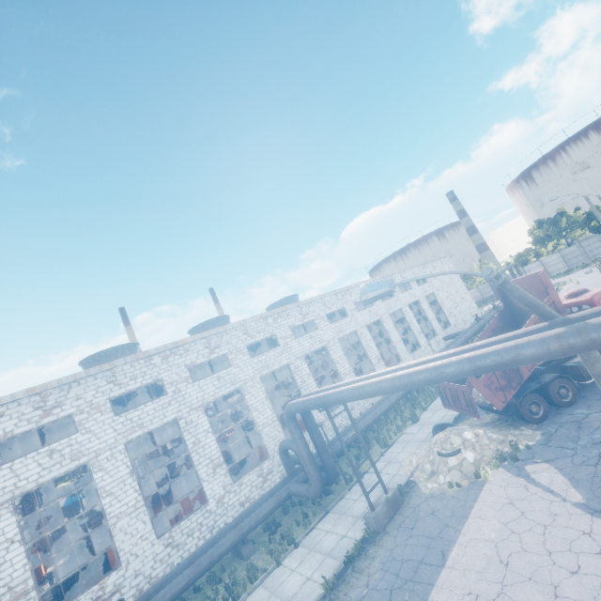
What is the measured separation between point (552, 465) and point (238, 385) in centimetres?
1679

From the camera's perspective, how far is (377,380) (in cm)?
984

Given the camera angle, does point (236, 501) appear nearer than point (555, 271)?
Yes

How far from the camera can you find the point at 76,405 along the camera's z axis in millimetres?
15680

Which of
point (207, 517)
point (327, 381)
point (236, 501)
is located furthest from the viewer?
point (327, 381)

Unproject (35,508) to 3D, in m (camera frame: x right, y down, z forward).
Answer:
(-22.24, 17.43, 25.19)

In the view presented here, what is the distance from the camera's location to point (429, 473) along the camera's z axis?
43.4 ft

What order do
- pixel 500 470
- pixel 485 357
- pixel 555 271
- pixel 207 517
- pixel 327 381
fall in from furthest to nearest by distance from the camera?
1. pixel 555 271
2. pixel 327 381
3. pixel 207 517
4. pixel 500 470
5. pixel 485 357

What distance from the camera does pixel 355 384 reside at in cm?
1077

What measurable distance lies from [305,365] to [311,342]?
7.38ft

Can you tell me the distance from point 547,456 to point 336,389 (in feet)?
26.1

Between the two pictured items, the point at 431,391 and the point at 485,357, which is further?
the point at 431,391

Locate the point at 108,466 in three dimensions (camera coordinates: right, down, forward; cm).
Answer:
(-986, 851, 1543)

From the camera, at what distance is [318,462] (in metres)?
17.2

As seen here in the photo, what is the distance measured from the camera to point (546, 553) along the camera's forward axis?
7.68 metres

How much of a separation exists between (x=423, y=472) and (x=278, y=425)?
10.6m

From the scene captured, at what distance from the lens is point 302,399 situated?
1316cm

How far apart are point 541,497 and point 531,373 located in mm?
5510

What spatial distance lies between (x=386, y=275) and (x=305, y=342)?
15.9 meters

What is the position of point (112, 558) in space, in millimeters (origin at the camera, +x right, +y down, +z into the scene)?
(-10084, 13805, 16094)

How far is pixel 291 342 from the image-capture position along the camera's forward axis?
2492cm

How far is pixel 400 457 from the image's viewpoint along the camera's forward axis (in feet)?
52.4

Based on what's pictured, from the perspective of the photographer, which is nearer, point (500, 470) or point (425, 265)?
point (500, 470)
